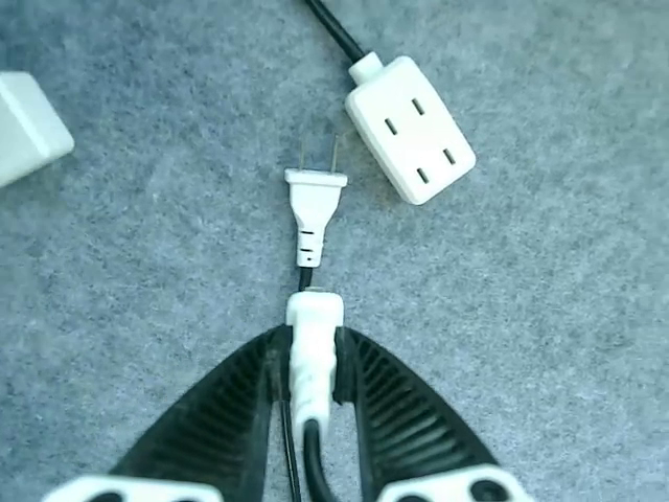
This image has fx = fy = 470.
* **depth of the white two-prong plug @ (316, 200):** 18.5 cm
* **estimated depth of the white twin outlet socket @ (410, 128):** 17.3 cm
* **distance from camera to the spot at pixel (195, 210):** 18.9 cm
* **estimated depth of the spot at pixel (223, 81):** 17.9 cm
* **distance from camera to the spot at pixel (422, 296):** 21.3 cm
